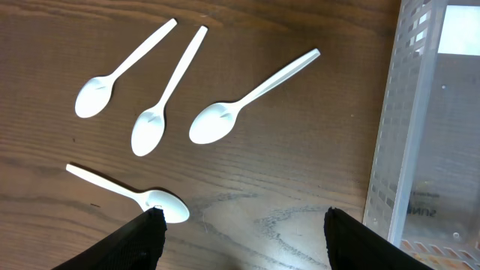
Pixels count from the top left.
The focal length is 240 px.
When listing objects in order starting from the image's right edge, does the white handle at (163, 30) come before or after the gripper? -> After
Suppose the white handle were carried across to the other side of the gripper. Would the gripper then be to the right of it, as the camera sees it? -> No
